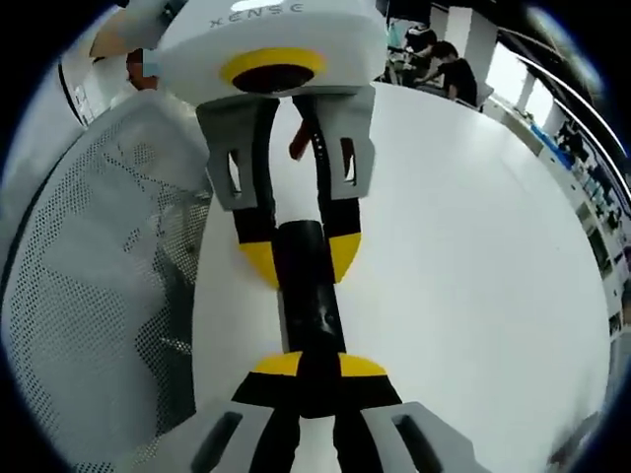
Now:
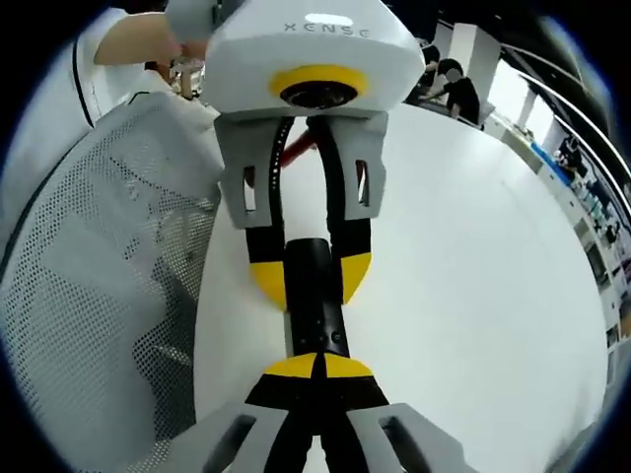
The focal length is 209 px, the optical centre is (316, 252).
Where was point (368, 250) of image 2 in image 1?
[358, 230]
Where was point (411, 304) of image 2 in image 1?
[406, 284]
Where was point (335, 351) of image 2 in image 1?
[329, 332]
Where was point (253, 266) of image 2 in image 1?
[244, 247]
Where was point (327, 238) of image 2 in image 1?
[320, 220]
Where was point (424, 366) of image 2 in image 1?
[420, 347]
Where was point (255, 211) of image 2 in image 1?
[241, 193]
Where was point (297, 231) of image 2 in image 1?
[291, 214]
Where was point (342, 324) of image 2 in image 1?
[335, 304]
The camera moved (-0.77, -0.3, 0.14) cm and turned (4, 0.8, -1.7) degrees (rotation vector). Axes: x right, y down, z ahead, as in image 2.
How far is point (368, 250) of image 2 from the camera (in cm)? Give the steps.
Match in image 1: (358, 230)
Lens distortion: small
With the camera's turn undone = (358, 230) rotated by (-4, -0.8, 1.7) degrees = (355, 246)
Disparity in x = 355 - 368 = -13 px
Pixels from centre = 355 - 316 = 39 px
Depth = (focal length * move right - pixels from centre * move ahead) / disparity = (209 * (-0.77) - 39 * 0.14) / (-13) = (-160.93 - 5.46) / (-13) = -166.39 / (-13) = 12.8 cm
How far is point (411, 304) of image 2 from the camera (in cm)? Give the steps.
Match in image 1: (406, 284)
Lens distortion: too large to triangulate
Depth by eye ≈ 16.4 cm
